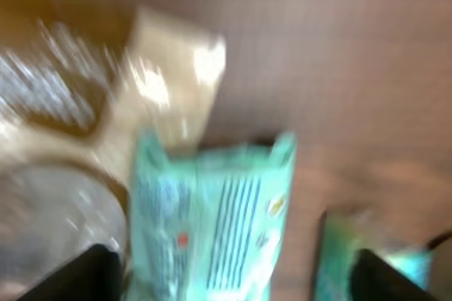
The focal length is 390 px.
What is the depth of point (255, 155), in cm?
18.1
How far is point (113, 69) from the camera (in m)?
0.176
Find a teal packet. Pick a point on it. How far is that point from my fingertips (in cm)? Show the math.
Where the fingertips would meet: at (228, 265), depth ≈ 9.5 cm
Teal packet: at (209, 197), depth ≈ 17.2 cm
Forward = object depth − fingertip depth = 17.2 − 9.5 = 7.7 cm
Right of the fingertips ≈ -0.9 cm
Down from the fingertips ≈ -0.3 cm
Total distance = √(forward² + right² + down²) = √(7.7² + (-0.9)² + (-0.3)²) = 7.8 cm
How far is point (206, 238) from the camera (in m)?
0.179
